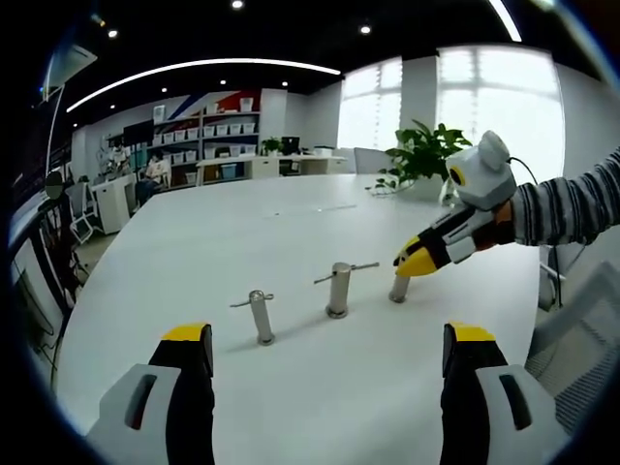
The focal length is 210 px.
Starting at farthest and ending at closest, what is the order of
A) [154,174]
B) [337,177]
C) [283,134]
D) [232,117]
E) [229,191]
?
1. [283,134]
2. [232,117]
3. [154,174]
4. [337,177]
5. [229,191]

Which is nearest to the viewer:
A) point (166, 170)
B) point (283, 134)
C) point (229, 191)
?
point (229, 191)

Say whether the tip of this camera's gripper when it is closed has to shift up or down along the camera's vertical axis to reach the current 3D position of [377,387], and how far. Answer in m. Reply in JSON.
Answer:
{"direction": "down", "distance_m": 0.074}

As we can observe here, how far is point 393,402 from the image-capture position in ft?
0.41

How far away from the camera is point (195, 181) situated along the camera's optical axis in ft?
13.36

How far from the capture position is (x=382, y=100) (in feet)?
9.62

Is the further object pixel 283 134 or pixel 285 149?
pixel 283 134

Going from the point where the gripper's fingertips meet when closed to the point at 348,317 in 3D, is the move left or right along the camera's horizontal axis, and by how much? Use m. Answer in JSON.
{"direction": "right", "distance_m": 0.026}

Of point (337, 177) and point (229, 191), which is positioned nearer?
point (229, 191)

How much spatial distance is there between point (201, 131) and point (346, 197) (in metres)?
4.78

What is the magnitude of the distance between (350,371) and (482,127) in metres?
2.79

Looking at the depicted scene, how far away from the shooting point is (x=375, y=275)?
304mm

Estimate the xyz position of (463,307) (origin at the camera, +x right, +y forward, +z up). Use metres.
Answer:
(0.201, 0.231, -0.100)

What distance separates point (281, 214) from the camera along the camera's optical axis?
20.68 inches

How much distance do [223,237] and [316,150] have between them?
373.2 centimetres

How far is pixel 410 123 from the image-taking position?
2443mm

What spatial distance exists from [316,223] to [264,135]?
200.26 inches

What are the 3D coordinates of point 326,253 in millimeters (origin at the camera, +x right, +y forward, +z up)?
(7, 360, -27)

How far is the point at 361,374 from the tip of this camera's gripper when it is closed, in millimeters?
84

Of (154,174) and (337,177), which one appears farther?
(154,174)

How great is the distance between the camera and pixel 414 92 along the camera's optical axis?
7.264ft

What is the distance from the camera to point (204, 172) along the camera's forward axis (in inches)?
153.55

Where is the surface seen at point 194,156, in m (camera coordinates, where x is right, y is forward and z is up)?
(-3.045, 3.890, 1.923)

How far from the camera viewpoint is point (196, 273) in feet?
0.89

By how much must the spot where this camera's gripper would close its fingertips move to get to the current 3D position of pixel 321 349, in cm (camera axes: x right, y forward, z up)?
(-0.5, 6.7, -5.2)

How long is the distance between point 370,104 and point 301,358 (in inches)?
161.85

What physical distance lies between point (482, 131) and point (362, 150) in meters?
1.75
